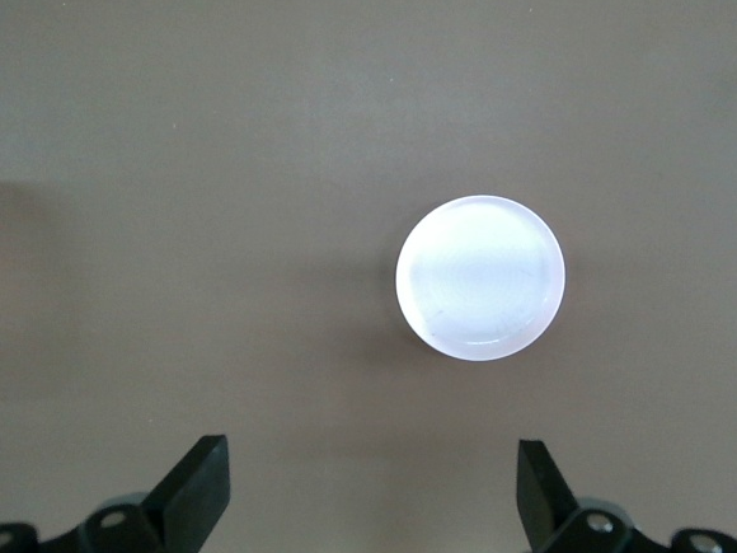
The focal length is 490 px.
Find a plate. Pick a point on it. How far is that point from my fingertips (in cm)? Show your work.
Where the fingertips would meet: pixel (377, 450), depth ≈ 16.4 cm
Plate: pixel (480, 263), depth ≈ 55.5 cm
Forward = object depth - fingertip depth = 55.5 - 16.4 = 39.1 cm
Right of the fingertips ≈ 9.1 cm
Down from the fingertips ≈ -6.9 cm
Straight-line distance = sqrt(forward^2 + right^2 + down^2) = sqrt(39.1^2 + 9.1^2 + (-6.9)^2) = 40.7 cm
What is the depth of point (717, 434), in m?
0.590
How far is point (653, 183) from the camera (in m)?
0.539
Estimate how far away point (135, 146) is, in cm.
53.7
